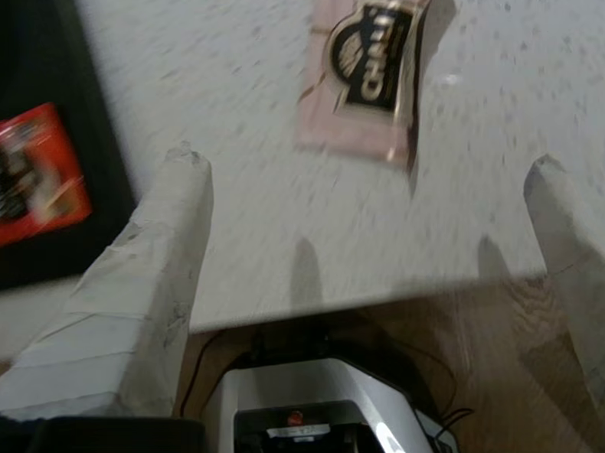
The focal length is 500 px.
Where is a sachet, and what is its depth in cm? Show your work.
Pixel: (369, 57)
Edges: (308, 44), (419, 65)
Size in the image = √((419 − 308)² + (65 − 44)²) = 113 px
True size ≈ 5.2 cm
Distance = focal length × true size ÷ size in the image = 500 × 5.2 ÷ 113 = 23.0 cm
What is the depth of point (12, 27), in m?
0.261
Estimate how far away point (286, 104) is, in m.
0.235
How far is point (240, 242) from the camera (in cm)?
25.5
